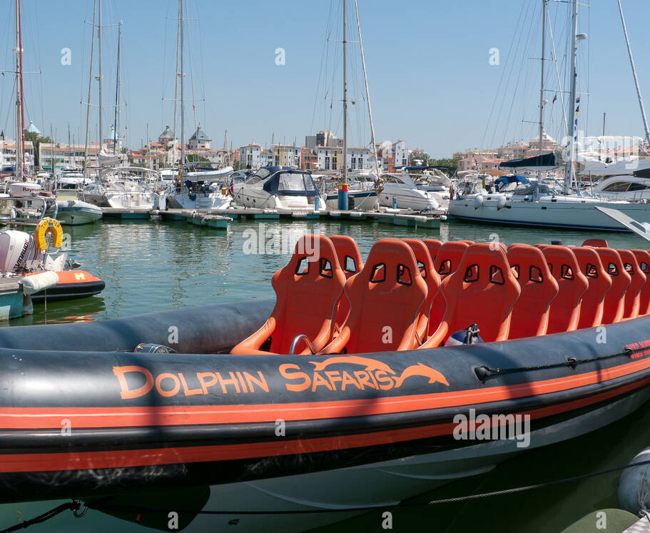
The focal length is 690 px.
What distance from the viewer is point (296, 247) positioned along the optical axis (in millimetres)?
6249

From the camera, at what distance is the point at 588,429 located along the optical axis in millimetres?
6007

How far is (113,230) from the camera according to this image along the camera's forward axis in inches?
1067

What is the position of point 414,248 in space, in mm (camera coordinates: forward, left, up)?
(6826, -866, 173)

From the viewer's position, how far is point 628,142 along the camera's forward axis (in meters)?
82.0

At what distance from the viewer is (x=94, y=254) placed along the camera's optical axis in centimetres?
1987

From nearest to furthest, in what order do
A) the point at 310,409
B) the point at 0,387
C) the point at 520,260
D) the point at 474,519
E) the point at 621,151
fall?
the point at 0,387, the point at 310,409, the point at 474,519, the point at 520,260, the point at 621,151

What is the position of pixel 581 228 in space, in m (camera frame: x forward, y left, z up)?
(29.64, -10.66, 1.57)

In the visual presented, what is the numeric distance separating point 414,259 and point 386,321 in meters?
0.56

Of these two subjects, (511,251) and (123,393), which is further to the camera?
(511,251)

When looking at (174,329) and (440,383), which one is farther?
(174,329)

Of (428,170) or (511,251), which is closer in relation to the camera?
(511,251)

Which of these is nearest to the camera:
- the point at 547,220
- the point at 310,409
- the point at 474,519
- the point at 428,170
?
the point at 310,409

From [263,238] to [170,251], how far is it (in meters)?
5.05

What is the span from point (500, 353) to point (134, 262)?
1507cm

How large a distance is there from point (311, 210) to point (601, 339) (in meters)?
27.0

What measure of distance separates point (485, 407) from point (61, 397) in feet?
8.82

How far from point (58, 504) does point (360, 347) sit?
2694 millimetres

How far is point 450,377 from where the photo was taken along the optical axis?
14.7ft

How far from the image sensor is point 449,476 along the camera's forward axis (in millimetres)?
5011

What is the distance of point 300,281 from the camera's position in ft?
20.2

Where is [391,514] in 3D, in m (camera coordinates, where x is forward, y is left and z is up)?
(5.07, -0.48, -1.81)

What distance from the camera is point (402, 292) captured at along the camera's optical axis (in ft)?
18.7
